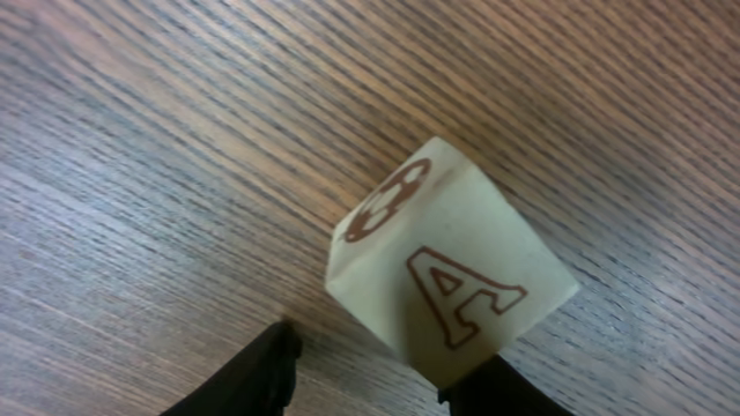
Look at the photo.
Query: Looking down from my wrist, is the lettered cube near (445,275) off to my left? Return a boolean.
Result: false
